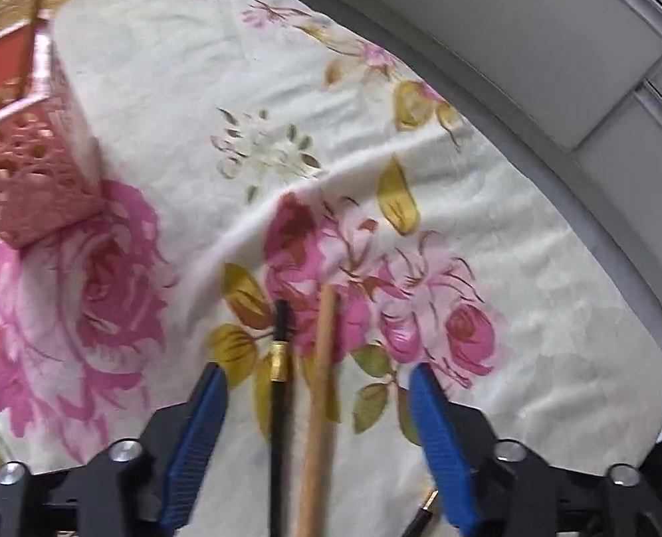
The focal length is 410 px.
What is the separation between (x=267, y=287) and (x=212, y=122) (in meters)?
0.118

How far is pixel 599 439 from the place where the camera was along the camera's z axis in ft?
0.663

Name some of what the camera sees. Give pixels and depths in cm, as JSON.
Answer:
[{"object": "wooden chopstick", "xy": [315, 436], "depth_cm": 18.6}, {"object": "black chopstick", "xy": [280, 436], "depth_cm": 18.4}, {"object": "floral cloth", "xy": [202, 38], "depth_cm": 27.5}]

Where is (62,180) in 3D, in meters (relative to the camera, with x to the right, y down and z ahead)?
(-0.137, -0.046, 0.174)

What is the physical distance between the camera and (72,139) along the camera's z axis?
6.58 inches

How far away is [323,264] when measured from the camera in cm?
22.1

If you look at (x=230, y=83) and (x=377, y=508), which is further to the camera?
(x=230, y=83)

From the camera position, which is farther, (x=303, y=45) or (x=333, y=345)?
(x=303, y=45)

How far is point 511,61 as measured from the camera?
0.577 meters

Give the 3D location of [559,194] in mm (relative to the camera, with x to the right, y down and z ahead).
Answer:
(434, -140, 685)

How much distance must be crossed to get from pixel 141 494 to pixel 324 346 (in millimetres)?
143

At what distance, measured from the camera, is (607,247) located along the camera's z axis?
0.663 metres

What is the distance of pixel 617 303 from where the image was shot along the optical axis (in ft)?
0.786

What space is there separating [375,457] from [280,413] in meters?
0.052

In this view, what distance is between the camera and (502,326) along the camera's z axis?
222mm

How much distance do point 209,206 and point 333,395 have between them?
124 mm

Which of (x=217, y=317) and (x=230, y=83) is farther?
(x=230, y=83)

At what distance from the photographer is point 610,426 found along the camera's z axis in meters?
0.206
